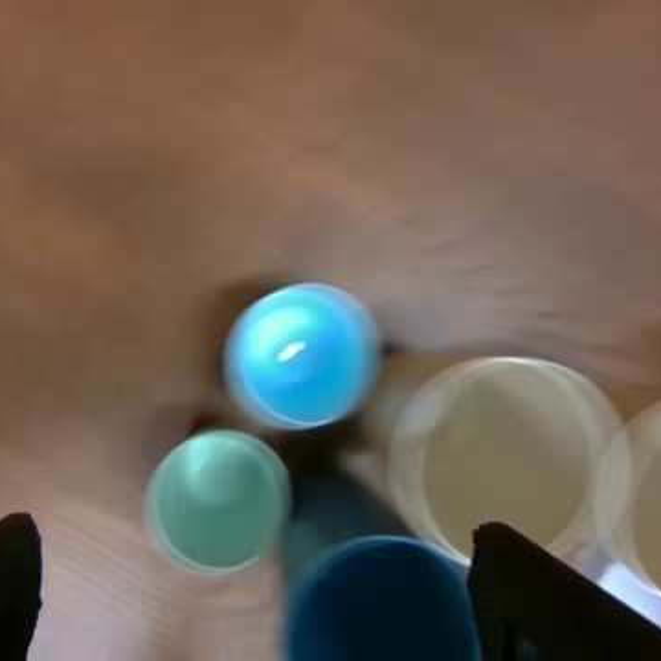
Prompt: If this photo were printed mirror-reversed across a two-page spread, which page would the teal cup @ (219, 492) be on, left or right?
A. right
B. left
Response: A.

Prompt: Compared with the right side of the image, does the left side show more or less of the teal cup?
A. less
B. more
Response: B.

